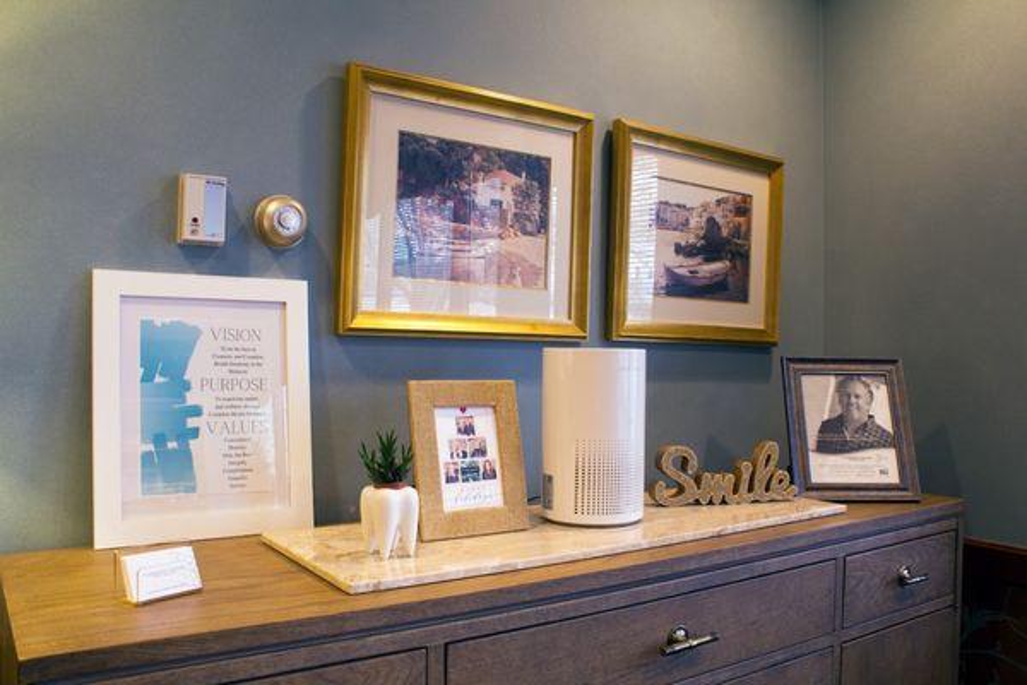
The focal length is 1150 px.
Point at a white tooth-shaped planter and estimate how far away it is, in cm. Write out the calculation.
Position in the image: (389, 519)
Edge pixels: (384, 485), (397, 555)
Span in the image = sqrt((397 - 384)^2 + (555 - 485)^2) = 71 px
Physical span: about 10.7 cm
Depth = focal length * physical span / span in the image = 1150 * 10.7 / 71 = 173.3 cm
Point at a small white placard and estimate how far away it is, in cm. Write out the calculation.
Position in the image: (160, 574)
Edge pixels: (125, 579), (199, 569)
Span in the image = sqrt((199 - 125)^2 + (579 - 569)^2) = 75 px
Physical span: about 10.0 cm
Depth = focal length * physical span / span in the image = 1150 * 10.0 / 75 = 153.3 cm
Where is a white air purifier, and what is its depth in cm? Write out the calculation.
Position in the image: (593, 435)
Edge pixels: (593, 348), (594, 524)
Span in the image = sqrt((594 - 593)^2 + (524 - 348)^2) = 176 px
Physical span: about 30.1 cm
Depth = focal length * physical span / span in the image = 1150 * 30.1 / 176 = 196.7 cm
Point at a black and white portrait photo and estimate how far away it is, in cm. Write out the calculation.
Position in the image: (851, 427)
Edge pixels: (810, 360), (892, 497)
Span in the image = sqrt((892 - 810)^2 + (497 - 360)^2) = 160 px
Physical span: about 33.3 cm
Depth = focal length * physical span / span in the image = 1150 * 33.3 / 160 = 239.3 cm
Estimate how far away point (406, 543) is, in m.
1.73
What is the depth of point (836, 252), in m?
2.81
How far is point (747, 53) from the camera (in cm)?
268.5
